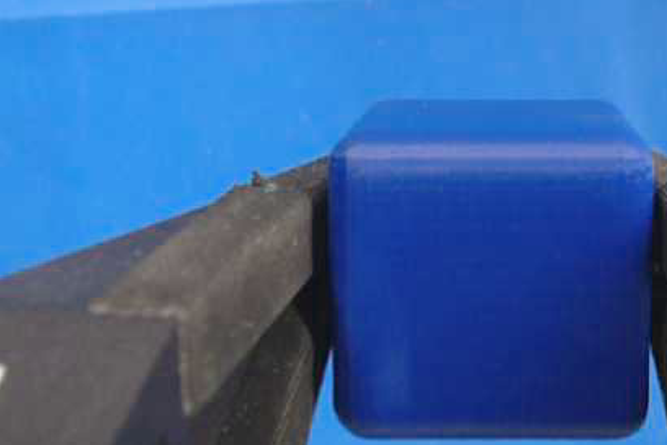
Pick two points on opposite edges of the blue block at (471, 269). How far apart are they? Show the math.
True span ≈ 4.1 cm
Edges: (331, 269), (649, 269)
Span in the image = 649 − 331 = 318 px
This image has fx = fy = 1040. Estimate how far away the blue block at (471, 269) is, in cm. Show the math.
Distance from the camera = focal length × true span / span in the image = 1040 × 4.1 / 318 = 13.4 cm
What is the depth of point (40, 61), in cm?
36.0
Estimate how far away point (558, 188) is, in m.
0.134
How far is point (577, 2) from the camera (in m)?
0.365
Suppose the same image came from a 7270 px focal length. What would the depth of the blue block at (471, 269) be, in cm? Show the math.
Distance from the camera = focal length × true span / span in the image = 7270 × 4.1 / 318 = 93.7 cm
